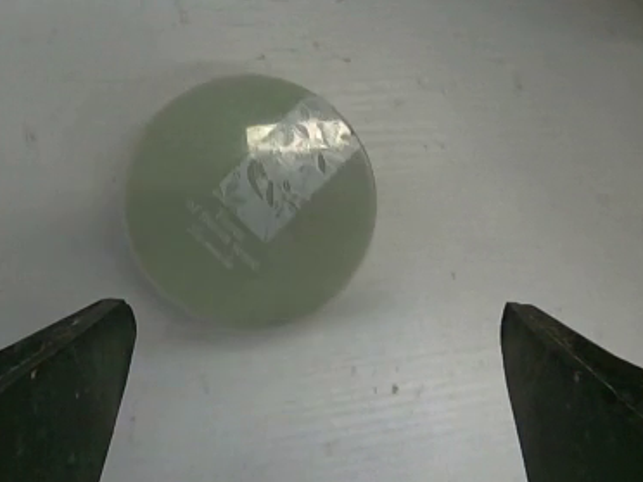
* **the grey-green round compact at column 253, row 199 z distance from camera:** 202 mm.
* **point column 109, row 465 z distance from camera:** 232 mm.
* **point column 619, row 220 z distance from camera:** 248 mm.
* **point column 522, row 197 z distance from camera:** 243 mm.
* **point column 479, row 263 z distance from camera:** 243 mm.
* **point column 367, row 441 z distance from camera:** 243 mm.
